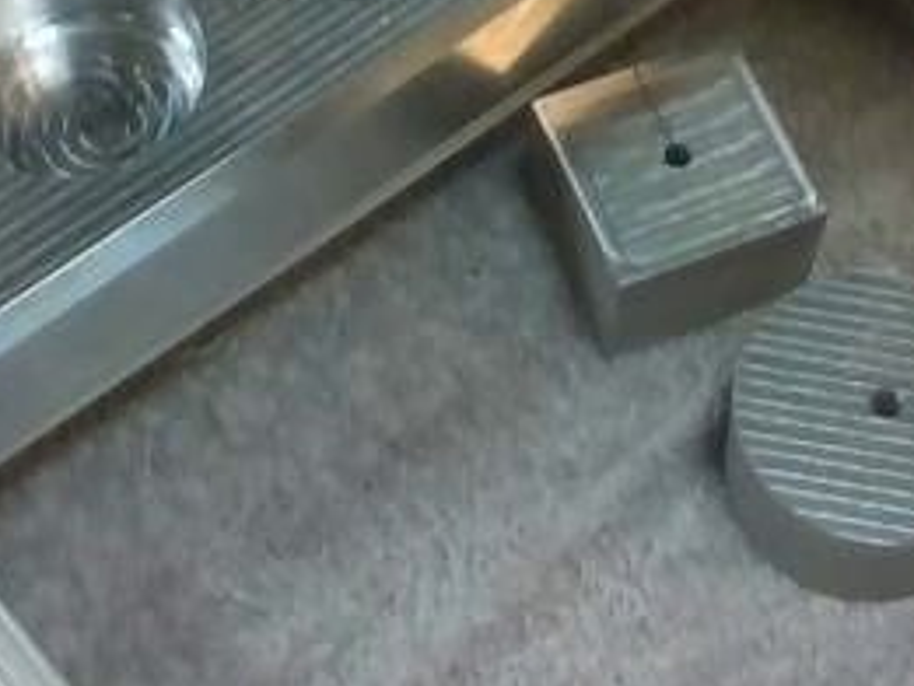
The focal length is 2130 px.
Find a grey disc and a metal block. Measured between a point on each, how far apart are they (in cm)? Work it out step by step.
Grey disc: pixel (880, 411), depth ≈ 34.6 cm
Metal block: pixel (684, 211), depth ≈ 36.2 cm
Gap across the image ≈ 4.5 cm
Depth gap = 36.2 - 34.6 = 1.6 cm
Straight-line distance = sqrt(gap across the image^2 + depth gap^2) = sqrt(4.5^2 + 1.6^2) = 4.8 cm
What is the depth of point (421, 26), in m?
0.345
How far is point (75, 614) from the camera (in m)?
0.360
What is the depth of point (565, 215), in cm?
37.4
